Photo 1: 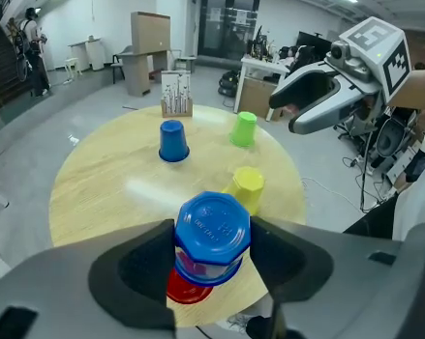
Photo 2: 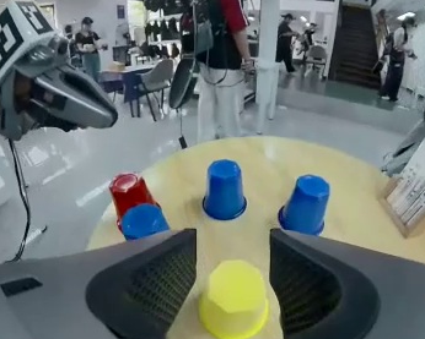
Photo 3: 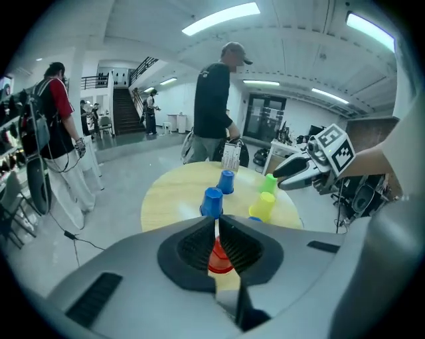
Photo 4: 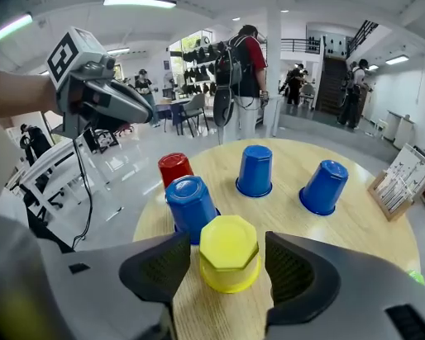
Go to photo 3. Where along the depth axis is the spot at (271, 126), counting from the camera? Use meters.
4.18 metres.
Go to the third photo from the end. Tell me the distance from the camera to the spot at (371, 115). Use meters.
2.10 metres, roughly.
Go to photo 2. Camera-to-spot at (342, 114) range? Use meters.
2.34 metres from the camera.
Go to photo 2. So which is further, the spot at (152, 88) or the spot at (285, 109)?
It would be the spot at (285, 109).
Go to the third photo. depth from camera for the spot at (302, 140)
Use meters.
Roughly 2.45 metres.
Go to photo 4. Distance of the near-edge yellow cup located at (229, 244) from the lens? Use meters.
The camera is 0.09 metres from the near-edge yellow cup located at (229, 244).
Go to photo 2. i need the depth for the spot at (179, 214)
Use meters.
Maybe 0.31 metres.
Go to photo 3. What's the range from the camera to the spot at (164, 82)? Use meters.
That's 3.29 metres.
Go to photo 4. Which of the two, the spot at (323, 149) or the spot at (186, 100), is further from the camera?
The spot at (186, 100), it's more distant.
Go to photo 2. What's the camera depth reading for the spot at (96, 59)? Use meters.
The camera is 2.74 metres from the spot at (96, 59).
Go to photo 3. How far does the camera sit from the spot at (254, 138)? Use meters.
I'd estimate 4.73 metres.
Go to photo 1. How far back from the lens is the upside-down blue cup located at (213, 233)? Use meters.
0.08 metres or so.
